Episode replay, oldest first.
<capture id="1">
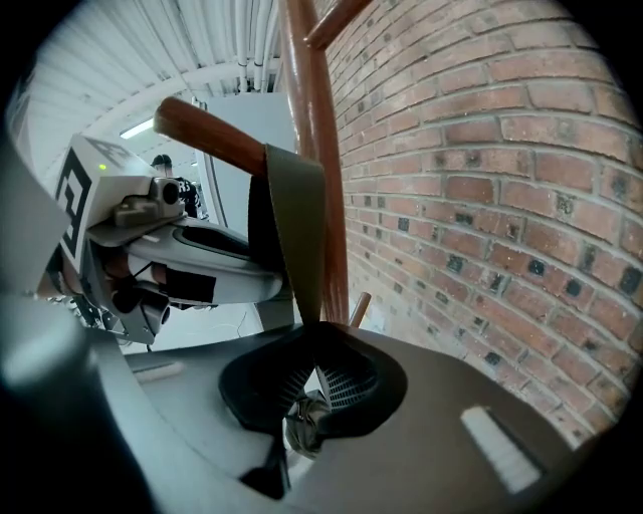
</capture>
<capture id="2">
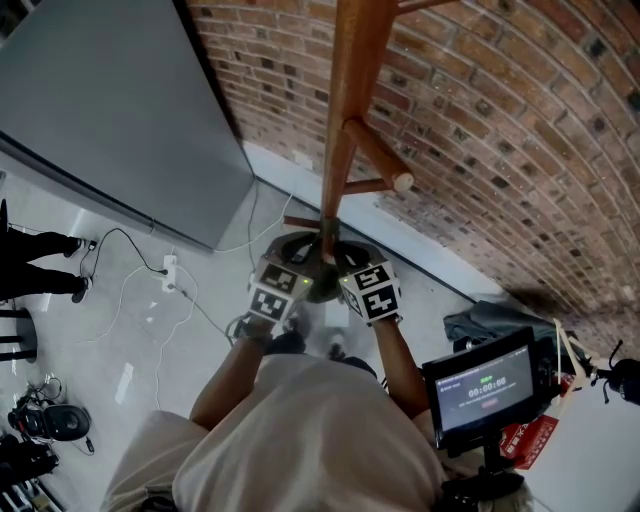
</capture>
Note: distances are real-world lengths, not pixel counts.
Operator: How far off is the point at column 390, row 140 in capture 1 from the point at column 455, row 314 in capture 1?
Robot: 518 millimeters.
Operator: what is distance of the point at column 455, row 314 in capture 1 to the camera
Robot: 306 millimeters.
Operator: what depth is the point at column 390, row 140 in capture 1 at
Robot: 360 millimeters.
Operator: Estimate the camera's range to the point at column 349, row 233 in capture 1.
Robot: 758 millimeters.
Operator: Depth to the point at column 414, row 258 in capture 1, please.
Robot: 414 millimeters.
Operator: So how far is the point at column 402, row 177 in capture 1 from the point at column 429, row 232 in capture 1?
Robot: 172 millimeters.
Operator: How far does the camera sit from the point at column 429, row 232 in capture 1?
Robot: 345 millimeters.
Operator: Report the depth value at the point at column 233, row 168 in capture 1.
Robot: 507 millimeters.
